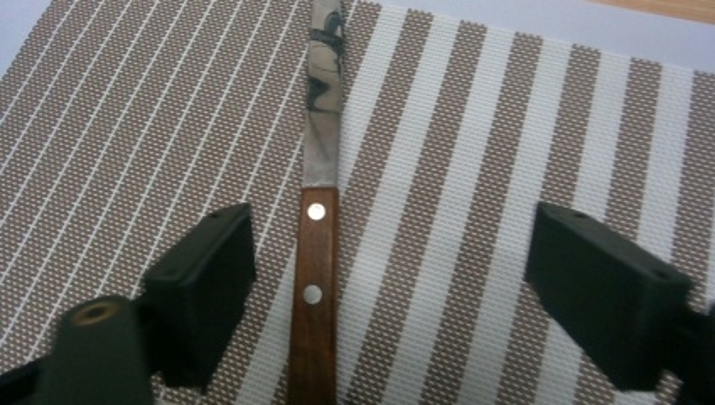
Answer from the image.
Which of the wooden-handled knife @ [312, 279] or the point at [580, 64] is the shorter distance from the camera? the wooden-handled knife @ [312, 279]
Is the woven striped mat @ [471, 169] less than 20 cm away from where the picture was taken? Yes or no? yes
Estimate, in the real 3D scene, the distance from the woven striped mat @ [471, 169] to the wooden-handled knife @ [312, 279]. 6.9 cm
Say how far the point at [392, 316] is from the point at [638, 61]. 13.7 cm
